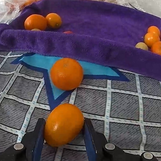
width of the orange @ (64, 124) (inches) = 1.6
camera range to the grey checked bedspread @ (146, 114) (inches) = 5.1
